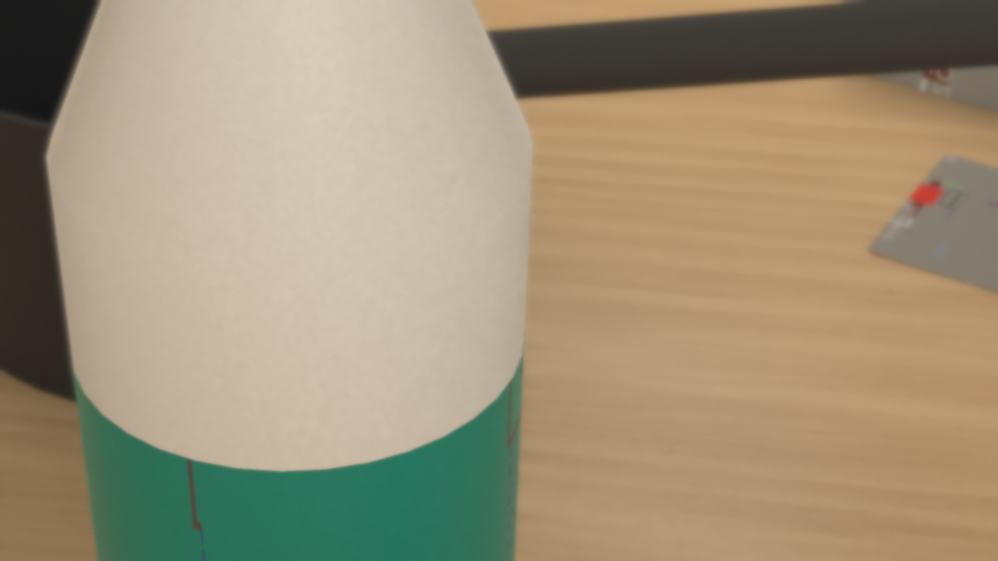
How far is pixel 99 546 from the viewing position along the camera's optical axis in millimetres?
297

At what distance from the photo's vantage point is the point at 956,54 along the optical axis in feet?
1.61

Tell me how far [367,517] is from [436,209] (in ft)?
0.17

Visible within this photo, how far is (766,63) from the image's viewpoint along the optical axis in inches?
19.70

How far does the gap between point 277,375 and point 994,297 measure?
0.39 metres

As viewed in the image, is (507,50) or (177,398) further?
(507,50)

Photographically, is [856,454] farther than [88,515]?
Yes

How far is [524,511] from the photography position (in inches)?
19.07

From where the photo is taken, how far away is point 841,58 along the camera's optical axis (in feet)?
1.63

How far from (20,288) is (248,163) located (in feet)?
0.94

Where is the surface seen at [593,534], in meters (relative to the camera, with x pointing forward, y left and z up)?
(0.477, -0.026, -0.070)

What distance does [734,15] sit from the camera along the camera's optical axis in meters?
0.51

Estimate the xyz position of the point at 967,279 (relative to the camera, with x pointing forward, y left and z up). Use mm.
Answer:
(592, -160, 0)

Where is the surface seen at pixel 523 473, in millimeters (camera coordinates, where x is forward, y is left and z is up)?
(499, -7, -56)

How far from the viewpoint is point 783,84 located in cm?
71.8

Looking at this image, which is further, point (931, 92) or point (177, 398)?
point (931, 92)

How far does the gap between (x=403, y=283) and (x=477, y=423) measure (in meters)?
0.04

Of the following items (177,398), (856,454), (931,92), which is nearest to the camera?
(177,398)

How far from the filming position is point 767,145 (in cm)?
67.2

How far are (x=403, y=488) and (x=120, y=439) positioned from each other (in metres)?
0.04

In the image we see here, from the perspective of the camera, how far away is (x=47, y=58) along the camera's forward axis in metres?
0.60

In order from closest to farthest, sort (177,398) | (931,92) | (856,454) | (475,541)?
(177,398) → (475,541) → (856,454) → (931,92)
